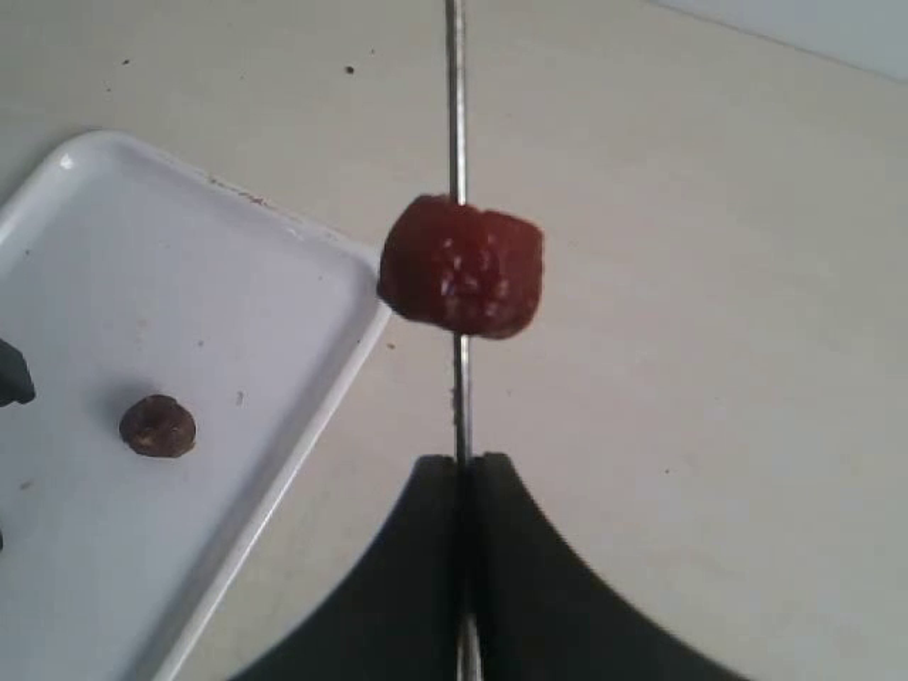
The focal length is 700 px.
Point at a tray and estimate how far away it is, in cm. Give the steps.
Position in the image: (152, 277)
Endpoints: (193, 169), (193, 641)
Size in pixels = 641 - 169 = 472 px
Physical size ≈ 21.3 cm
Depth = focal length × physical size / size in pixels = 700 × 21.3 / 472 = 31.6 cm
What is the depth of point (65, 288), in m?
0.33
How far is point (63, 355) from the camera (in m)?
0.32
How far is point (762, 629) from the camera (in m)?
0.27
